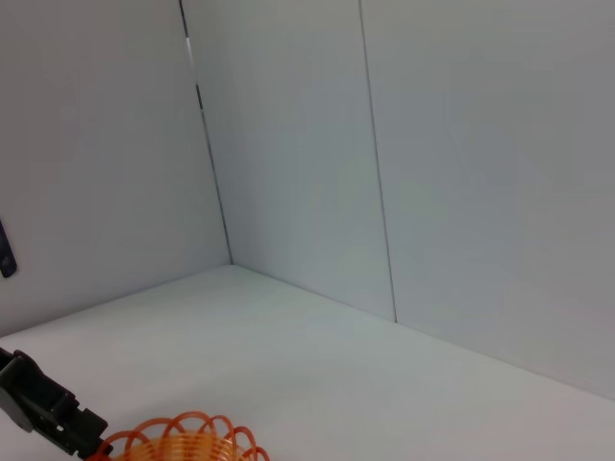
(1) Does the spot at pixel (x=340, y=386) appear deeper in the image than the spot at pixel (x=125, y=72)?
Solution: No.
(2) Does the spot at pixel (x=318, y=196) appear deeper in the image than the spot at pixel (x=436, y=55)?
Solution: Yes.
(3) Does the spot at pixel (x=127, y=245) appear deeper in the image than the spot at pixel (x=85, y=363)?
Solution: Yes.
